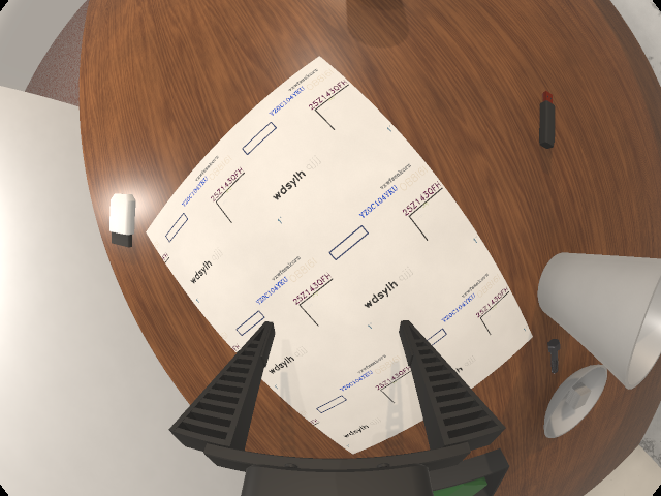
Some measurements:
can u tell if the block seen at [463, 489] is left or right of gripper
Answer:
Hmm, right.
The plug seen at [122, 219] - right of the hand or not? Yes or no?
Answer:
no
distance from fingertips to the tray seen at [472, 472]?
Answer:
Looks like 9.9 in.
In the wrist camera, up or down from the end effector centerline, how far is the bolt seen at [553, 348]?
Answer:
I'd say 1.5 in down.
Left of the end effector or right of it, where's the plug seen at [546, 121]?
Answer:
Going by the photo, right.
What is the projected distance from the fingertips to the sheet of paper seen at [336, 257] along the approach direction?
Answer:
About 1.3 in, forward only.
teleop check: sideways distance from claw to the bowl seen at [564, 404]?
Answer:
Best guess: 11.1 in right.
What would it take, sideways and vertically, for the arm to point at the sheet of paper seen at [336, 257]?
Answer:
It needs 0.0 in left and 1.4 in up.
